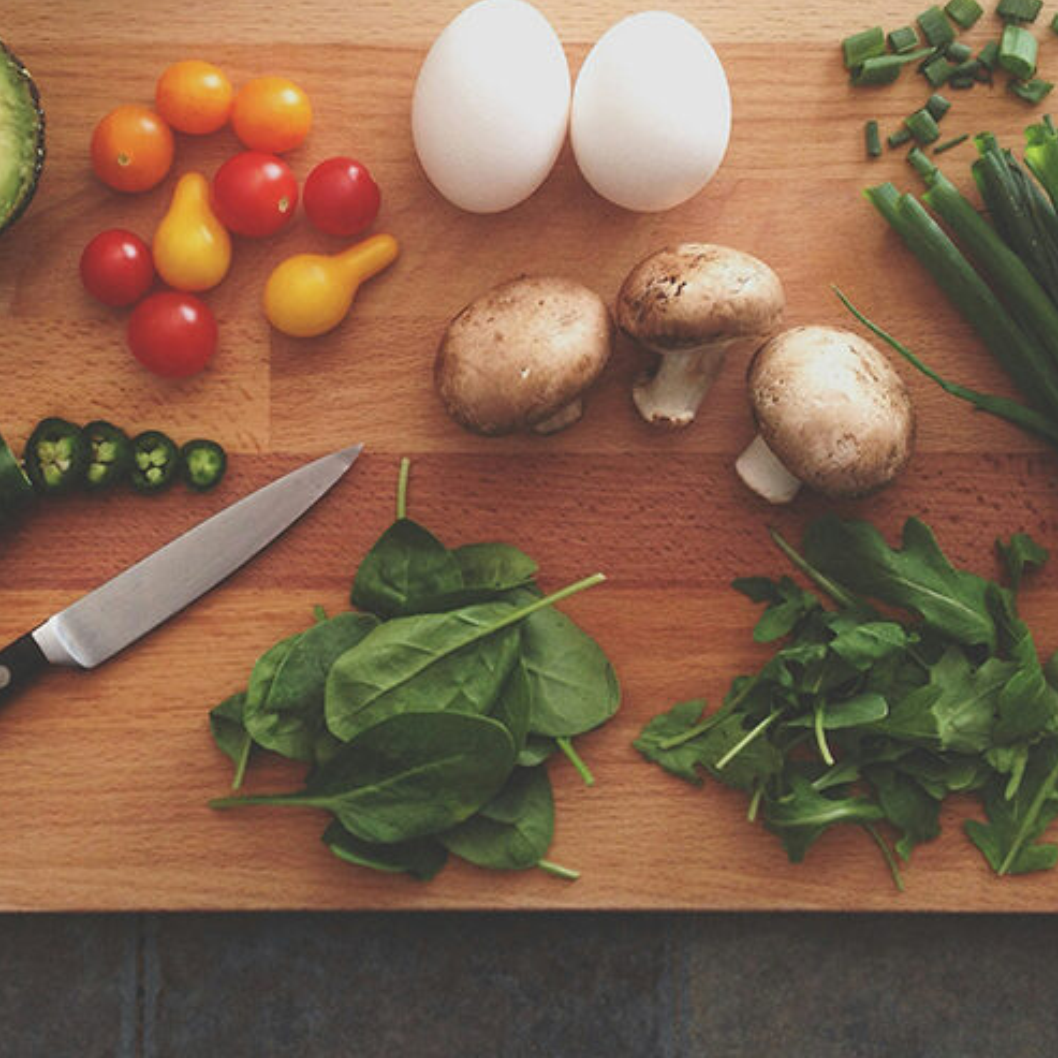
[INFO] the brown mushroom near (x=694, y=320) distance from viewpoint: 503 millimeters
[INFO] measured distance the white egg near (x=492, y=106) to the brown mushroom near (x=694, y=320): 77 millimeters
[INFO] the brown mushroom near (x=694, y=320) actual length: 51 millimeters
